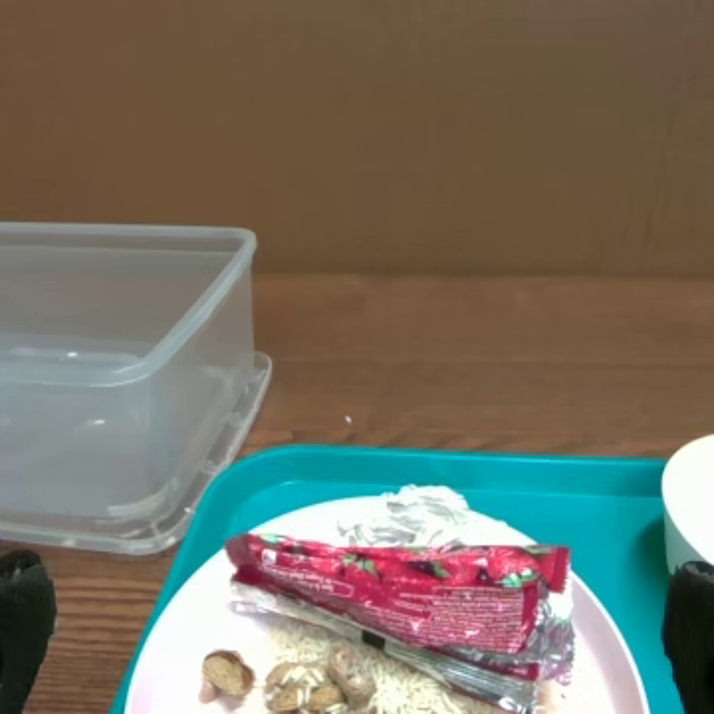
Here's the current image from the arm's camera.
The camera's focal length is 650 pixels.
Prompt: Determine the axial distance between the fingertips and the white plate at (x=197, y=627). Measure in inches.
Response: around 4.7 inches

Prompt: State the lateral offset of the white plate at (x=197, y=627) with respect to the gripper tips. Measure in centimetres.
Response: 6.8 centimetres to the left

